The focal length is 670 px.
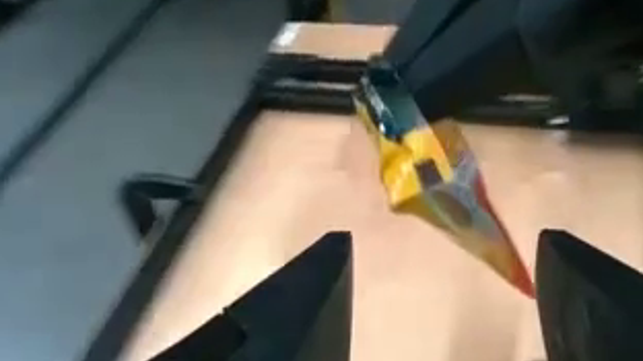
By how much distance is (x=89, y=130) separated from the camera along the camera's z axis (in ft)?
6.950

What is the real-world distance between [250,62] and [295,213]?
171.5cm

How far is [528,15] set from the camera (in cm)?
14.3

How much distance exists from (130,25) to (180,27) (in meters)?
0.210

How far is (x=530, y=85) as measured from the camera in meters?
0.159

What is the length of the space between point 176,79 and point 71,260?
760mm

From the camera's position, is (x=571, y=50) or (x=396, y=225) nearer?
(x=571, y=50)

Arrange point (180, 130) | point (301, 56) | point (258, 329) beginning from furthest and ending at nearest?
point (180, 130) > point (301, 56) > point (258, 329)

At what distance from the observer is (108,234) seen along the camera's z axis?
1768 millimetres

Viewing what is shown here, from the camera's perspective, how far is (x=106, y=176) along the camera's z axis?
1942 millimetres

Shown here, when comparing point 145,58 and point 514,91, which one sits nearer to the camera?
point 514,91

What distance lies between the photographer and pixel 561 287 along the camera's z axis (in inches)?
3.63

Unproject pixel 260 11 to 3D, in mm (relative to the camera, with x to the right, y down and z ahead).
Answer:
(-221, -632, 2504)

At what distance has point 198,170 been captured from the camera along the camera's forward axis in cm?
62.9

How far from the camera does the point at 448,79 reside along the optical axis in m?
0.153

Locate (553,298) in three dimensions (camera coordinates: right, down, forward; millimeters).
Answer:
(34, 17, 96)

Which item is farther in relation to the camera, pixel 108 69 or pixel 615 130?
pixel 108 69

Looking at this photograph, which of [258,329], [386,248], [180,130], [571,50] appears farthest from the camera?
[180,130]

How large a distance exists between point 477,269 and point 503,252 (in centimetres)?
37.3

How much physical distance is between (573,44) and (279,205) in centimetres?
47.0

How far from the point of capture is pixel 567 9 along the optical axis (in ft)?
0.459

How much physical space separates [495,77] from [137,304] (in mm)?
447

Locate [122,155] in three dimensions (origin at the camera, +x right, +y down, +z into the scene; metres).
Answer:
(-0.570, -0.074, 2.002)
